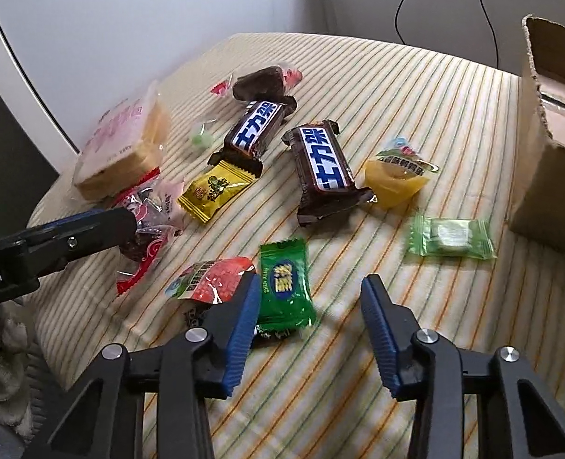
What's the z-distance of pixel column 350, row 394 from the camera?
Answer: 0.104 metres
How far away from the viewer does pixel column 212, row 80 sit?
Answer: 0.295 metres
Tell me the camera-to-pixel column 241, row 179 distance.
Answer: 0.185 metres
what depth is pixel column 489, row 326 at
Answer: 0.101 metres
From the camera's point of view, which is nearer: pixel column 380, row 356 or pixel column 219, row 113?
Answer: Pixel column 380, row 356
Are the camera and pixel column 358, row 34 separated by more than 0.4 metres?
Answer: Yes
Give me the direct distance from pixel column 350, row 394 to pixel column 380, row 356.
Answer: 0.036 metres
